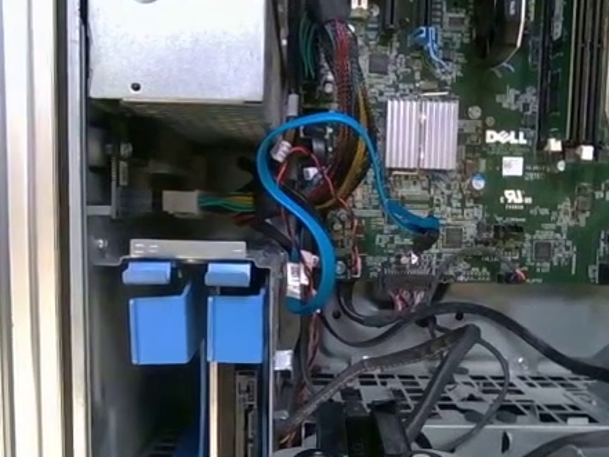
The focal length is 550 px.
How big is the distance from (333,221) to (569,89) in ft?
0.523

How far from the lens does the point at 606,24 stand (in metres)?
0.339

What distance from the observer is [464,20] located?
0.341 meters

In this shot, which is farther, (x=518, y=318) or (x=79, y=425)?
(x=518, y=318)

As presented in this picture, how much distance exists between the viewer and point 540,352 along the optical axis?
1.122 ft

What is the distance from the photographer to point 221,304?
0.681 ft

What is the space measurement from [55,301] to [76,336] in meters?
0.185

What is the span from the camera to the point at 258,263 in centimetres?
20.9

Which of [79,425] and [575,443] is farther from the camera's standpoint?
[575,443]

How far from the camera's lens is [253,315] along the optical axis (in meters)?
0.208

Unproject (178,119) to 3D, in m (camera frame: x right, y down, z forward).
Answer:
(-0.053, -0.046, 0.234)

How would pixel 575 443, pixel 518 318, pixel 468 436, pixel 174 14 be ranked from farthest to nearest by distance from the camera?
pixel 518 318 > pixel 468 436 > pixel 575 443 > pixel 174 14

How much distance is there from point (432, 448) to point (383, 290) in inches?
4.20

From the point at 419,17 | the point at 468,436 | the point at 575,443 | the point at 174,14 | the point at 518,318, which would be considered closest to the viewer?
the point at 174,14

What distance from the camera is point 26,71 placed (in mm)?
357

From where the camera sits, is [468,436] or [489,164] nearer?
[468,436]

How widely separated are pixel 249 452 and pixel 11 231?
9.38 inches

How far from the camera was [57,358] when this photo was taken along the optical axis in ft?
1.184

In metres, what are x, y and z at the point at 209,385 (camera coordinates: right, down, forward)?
(-0.039, 0.064, 0.221)

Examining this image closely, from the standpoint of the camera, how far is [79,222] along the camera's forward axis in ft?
0.633

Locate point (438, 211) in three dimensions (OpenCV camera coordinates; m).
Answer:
(0.084, -0.010, 0.345)

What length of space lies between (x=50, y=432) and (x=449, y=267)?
287 millimetres

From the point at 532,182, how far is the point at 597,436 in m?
0.166
